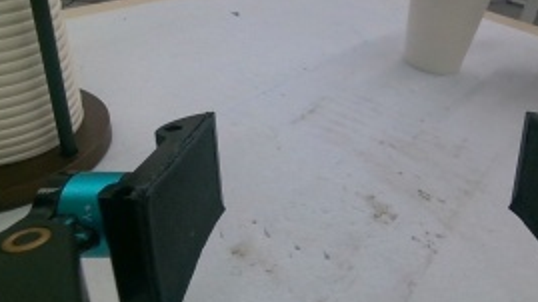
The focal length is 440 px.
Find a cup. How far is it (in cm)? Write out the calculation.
Pixel: (447, 11)
Edge pixels: (408, 6), (481, 20)
Apparent span = sqrt((481 - 408)^2 + (20 - 6)^2) = 74 px
Actual span ≈ 6.1 cm
Distance from the camera = focal length * actual span / apparent span = 440 * 6.1 / 74 = 36.3 cm
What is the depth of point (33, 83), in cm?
19.4
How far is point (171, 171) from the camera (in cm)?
8.0
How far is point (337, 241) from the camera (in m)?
0.207
